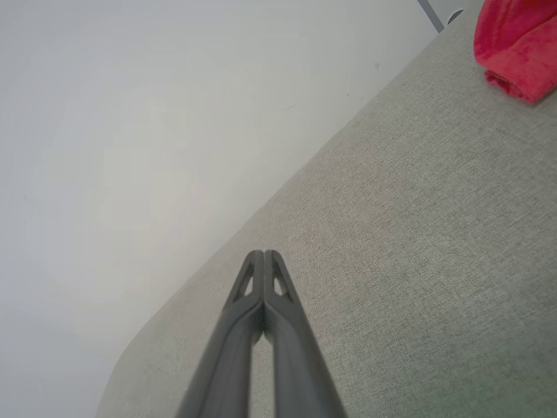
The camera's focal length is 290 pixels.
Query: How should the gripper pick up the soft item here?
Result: Pinch a raised fold or edge of the cloth gently and lift it slowly.
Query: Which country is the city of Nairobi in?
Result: Kenya
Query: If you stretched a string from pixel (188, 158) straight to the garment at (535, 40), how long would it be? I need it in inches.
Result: around 20.5 inches
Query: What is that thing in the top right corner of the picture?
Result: A piece of red fabric
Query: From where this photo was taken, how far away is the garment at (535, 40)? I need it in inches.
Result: around 7.1 inches
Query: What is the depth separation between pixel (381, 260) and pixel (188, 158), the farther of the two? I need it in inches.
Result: around 14.7 inches
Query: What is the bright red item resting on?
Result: The red cloth is on a grey, fabric-textured surface.
